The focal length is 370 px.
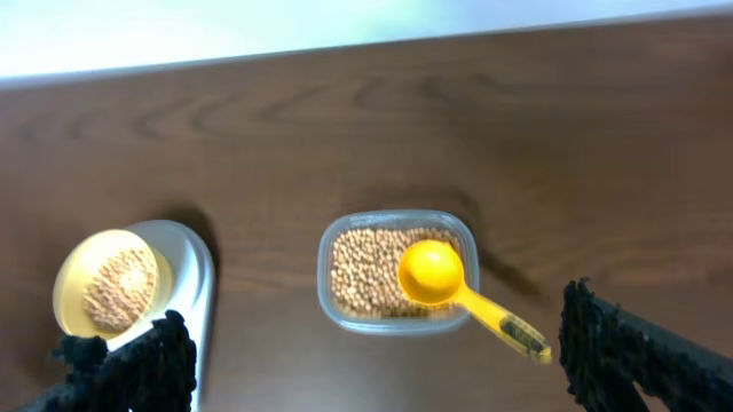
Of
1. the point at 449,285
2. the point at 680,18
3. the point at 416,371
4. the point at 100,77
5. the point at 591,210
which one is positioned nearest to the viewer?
the point at 449,285

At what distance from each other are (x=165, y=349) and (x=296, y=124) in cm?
45.9

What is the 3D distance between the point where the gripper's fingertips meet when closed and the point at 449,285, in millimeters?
284

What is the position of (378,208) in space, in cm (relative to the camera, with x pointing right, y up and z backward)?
(1.9, -0.6, -46.8)

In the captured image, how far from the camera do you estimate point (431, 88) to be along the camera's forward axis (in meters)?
0.511

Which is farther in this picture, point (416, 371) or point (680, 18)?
point (680, 18)

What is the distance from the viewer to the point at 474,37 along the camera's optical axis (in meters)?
0.531

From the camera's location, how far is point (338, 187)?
483 millimetres

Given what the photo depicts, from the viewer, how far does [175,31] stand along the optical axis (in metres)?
0.526

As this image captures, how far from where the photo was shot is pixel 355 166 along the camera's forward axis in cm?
48.9

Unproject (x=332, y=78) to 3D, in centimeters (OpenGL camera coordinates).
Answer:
(-4.4, 18.1, -53.5)

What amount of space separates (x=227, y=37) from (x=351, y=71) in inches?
7.37

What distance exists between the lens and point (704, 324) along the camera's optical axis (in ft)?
1.266

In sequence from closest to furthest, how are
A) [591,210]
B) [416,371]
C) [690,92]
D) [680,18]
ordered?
[416,371]
[591,210]
[690,92]
[680,18]

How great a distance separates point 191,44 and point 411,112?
1.123 ft

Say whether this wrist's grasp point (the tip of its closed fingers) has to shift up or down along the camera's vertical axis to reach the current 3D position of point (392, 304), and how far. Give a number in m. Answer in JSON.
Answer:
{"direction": "down", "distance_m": 0.069}

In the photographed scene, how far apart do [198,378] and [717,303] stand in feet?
1.890

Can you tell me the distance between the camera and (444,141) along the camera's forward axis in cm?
48.4

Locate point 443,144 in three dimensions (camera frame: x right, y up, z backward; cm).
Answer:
(10.5, 7.7, -48.3)

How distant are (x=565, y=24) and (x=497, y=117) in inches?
7.66

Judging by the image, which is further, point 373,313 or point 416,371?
point 416,371

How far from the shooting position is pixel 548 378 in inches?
15.36

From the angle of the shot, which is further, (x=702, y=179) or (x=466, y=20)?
(x=466, y=20)

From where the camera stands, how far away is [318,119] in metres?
0.517

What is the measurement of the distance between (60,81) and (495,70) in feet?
2.231

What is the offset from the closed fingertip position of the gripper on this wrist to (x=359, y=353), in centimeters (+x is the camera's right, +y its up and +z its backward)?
(-0.4, -13.5, -32.6)

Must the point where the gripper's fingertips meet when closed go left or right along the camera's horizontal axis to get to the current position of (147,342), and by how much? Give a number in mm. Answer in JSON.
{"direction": "left", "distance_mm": 47}
